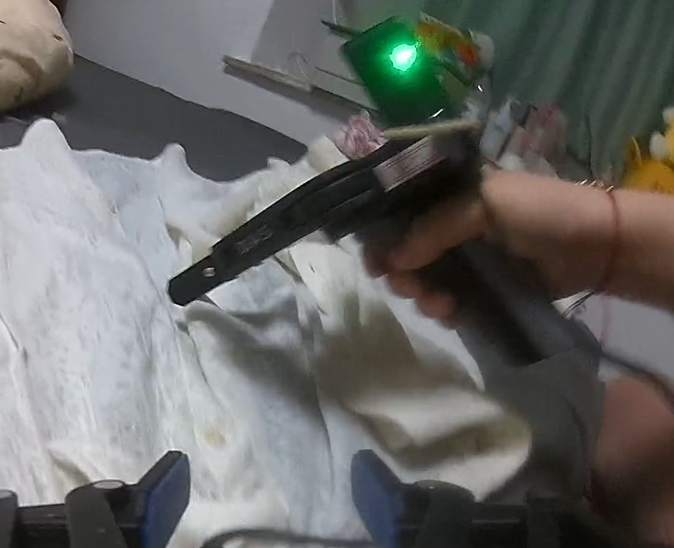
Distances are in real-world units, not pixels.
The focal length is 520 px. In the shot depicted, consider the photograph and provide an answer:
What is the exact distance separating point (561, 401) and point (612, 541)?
0.43 metres

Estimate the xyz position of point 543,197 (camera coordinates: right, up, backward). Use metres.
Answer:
(0.098, 0.038, -0.228)

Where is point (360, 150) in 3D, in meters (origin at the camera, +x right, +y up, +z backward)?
(0.039, 0.190, -0.777)

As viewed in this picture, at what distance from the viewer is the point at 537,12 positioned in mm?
1377

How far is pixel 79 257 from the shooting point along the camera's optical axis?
31.2 centimetres

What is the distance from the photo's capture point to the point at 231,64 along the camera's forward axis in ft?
4.01

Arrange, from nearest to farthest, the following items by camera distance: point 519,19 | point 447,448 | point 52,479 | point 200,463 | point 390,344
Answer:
point 52,479
point 200,463
point 447,448
point 390,344
point 519,19

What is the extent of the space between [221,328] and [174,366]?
0.177 feet

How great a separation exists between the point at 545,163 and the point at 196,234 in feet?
2.77

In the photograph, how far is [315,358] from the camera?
1.089ft

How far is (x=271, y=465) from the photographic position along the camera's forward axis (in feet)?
0.74

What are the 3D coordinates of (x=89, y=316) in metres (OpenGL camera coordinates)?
(-0.137, -0.022, -0.261)

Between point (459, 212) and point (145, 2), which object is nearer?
point (459, 212)

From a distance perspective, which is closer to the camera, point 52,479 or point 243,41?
point 52,479

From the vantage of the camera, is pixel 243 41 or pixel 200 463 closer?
pixel 200 463

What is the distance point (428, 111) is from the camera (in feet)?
0.68

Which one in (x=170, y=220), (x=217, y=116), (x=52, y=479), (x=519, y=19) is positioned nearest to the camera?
(x=52, y=479)

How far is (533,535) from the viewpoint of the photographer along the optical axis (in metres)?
0.08

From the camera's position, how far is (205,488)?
193 millimetres

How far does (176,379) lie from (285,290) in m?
0.14

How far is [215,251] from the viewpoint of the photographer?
0.24m

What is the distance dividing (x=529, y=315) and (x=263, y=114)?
1.06 m

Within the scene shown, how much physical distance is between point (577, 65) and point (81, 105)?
4.427 ft
